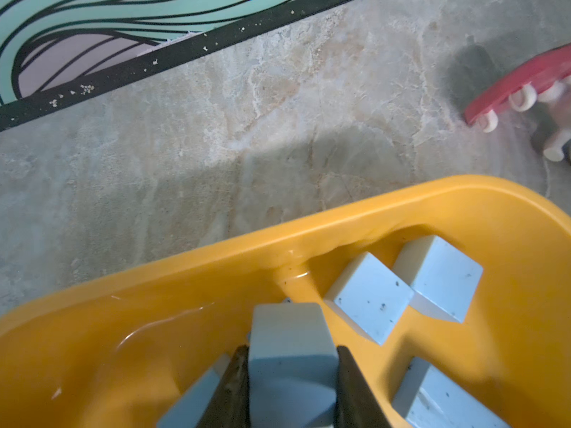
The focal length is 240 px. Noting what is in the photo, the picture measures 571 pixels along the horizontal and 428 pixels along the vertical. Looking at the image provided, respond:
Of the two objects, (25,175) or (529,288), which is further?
(25,175)

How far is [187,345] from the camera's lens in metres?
0.13

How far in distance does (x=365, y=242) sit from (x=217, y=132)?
4.82 inches

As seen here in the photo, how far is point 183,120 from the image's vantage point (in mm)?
174

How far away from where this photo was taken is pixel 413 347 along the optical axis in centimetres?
13.7

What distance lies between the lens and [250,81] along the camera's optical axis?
0.605 feet

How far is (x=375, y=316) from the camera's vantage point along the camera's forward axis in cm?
11.3

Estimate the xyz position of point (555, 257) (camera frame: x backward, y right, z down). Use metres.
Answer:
(-0.098, 0.113, 0.017)

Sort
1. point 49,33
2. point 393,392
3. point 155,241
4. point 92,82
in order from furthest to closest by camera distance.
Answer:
point 92,82 → point 49,33 → point 155,241 → point 393,392

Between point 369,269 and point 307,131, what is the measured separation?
10.2 cm

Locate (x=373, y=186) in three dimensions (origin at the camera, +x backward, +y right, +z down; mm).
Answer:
(-166, 61, -18)

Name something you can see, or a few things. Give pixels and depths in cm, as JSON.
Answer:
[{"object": "yellow tray", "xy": [210, 266], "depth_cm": 8.9}, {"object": "sky-blue block", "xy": [290, 329], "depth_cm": 9.3}]

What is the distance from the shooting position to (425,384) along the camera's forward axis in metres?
0.12

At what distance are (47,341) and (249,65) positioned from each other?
191 millimetres

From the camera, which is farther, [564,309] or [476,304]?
[476,304]

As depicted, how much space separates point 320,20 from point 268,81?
0.07 meters

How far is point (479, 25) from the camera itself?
207 millimetres

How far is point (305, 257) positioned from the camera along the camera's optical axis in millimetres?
132
